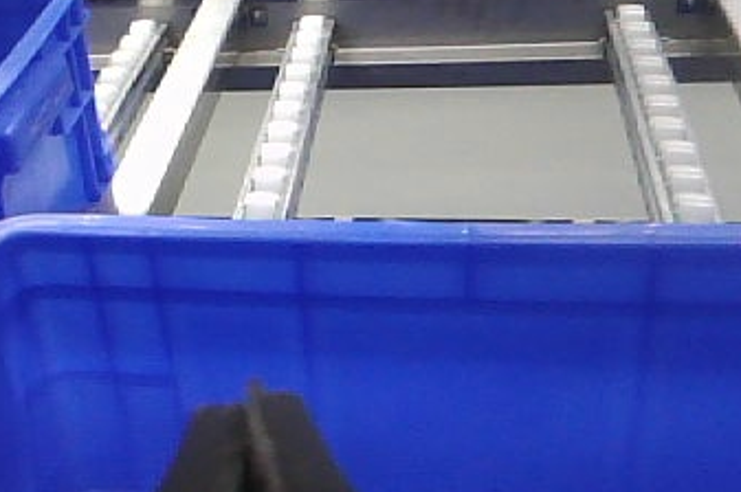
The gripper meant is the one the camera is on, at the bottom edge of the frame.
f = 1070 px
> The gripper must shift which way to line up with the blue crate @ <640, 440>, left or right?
right
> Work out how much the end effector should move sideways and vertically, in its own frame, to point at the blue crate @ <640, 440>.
right by 6.8 in, down by 7.5 in
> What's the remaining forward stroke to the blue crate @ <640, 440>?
11.4 in
